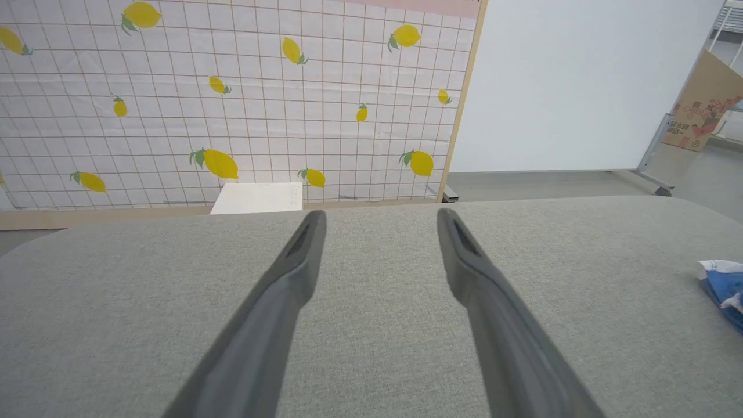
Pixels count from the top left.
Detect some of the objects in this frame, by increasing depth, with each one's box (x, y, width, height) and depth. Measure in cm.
lemon print curtain: [0, 0, 479, 210]; 66.1 cm
white board: [210, 182, 92, 33]; 77.8 cm
white board: [450, 0, 273, 172]; 108.6 cm

